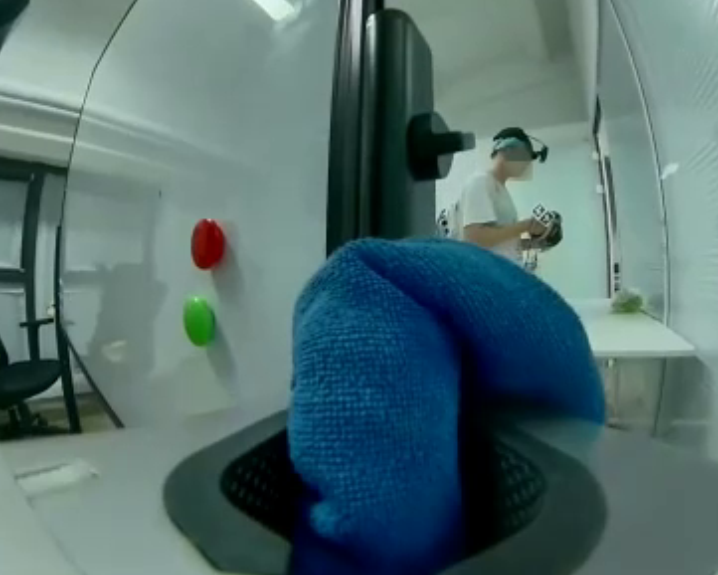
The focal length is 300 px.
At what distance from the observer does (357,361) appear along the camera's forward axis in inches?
2.70

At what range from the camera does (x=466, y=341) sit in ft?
0.259

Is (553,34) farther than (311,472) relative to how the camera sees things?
Yes

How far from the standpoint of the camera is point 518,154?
1.061 meters

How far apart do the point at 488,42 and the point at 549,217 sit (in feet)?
6.996

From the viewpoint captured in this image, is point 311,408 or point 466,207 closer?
point 311,408

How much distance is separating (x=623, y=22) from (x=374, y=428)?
1431 mm

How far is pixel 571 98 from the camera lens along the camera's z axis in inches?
74.45

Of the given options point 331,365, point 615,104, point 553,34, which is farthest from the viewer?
point 553,34

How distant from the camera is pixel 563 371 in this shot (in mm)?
73

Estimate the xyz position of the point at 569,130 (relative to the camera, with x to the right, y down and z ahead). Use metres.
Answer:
(1.785, -1.297, 1.952)

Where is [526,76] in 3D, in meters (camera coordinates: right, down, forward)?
(1.567, -1.971, 2.140)

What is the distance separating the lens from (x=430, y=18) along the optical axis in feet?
5.918

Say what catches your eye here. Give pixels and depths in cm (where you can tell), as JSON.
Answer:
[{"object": "white table", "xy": [637, 333], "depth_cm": 61.8}, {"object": "round green magnet", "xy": [195, 321]}, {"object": "round red magnet", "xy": [209, 243]}, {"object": "thick blue microfibre cloth", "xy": [428, 418]}, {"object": "person", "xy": [502, 197], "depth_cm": 110.5}]

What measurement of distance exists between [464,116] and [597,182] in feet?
4.878

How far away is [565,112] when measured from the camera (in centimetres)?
195.1

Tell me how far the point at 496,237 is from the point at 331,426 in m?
1.150

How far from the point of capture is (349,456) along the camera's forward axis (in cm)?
7.0
